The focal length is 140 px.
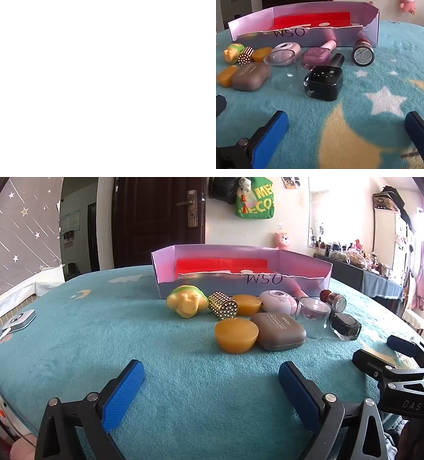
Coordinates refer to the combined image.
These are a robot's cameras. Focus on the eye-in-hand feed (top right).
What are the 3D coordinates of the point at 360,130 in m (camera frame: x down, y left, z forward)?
(0.037, -0.031, 0.103)

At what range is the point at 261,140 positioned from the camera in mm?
75

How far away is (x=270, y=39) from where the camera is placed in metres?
0.245

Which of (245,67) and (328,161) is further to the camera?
(245,67)

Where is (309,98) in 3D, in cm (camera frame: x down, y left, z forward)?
(1.4, 1.0, 14.1)

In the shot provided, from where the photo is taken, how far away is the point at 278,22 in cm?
42.4

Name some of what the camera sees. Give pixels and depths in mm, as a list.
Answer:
- pink bottle (318, 55): 176 mm
- black bottle (324, 81): 127 mm
- red jar (362, 50): 170 mm

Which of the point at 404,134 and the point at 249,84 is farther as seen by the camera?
the point at 249,84

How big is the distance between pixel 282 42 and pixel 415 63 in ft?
0.752

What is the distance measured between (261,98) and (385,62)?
17.0 centimetres

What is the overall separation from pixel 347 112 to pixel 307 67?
9.1 cm

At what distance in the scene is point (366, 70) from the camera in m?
0.173

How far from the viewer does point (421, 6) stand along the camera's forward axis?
96.5 centimetres

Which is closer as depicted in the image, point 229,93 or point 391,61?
point 229,93

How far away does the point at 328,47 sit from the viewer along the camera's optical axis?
0.688 ft

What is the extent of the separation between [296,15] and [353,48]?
1.036ft

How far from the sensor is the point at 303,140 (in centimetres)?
10.2

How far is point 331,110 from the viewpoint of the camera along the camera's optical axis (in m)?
0.125
